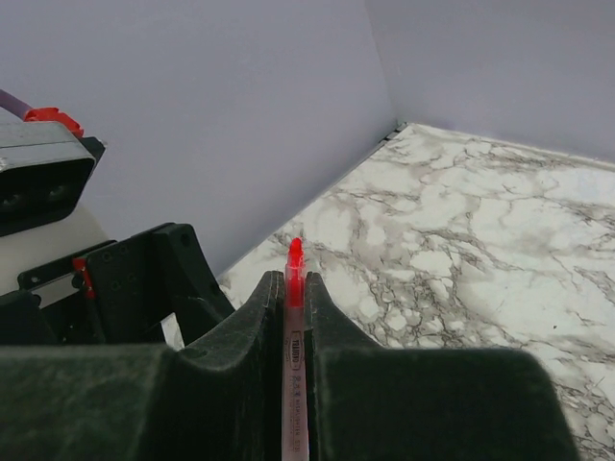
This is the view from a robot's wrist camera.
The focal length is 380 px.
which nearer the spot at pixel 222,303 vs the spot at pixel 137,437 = spot at pixel 137,437
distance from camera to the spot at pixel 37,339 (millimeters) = 136
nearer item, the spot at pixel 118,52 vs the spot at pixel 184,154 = spot at pixel 118,52
